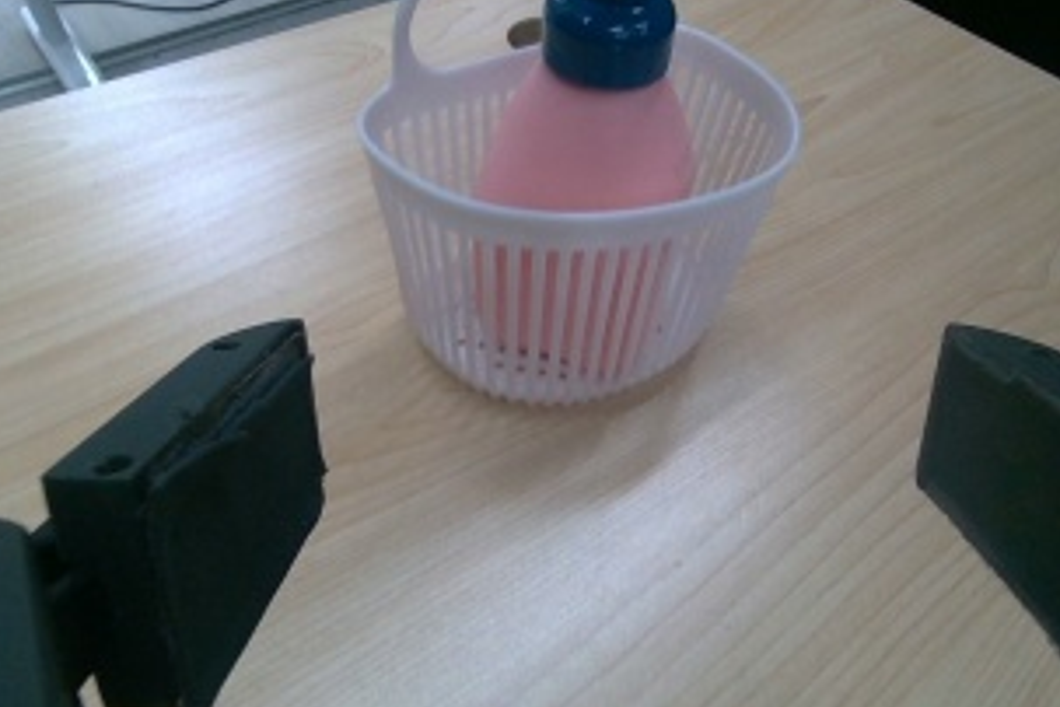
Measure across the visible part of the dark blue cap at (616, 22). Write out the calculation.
Real size ≈ 3.7 cm
Endpoints: (543, 22), (676, 22)
Apparent size = 676 - 543 = 133 px
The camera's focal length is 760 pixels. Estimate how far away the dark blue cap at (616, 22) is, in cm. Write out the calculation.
Distance from the camera = focal length · real size / apparent size = 760 · 3.7 / 133 = 21.1 cm
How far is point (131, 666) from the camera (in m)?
0.070
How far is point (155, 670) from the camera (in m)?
0.070
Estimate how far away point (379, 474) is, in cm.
26.2
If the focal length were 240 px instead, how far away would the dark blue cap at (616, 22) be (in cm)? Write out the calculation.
Distance from the camera = focal length · real size / apparent size = 240 · 3.7 / 133 = 6.7 cm
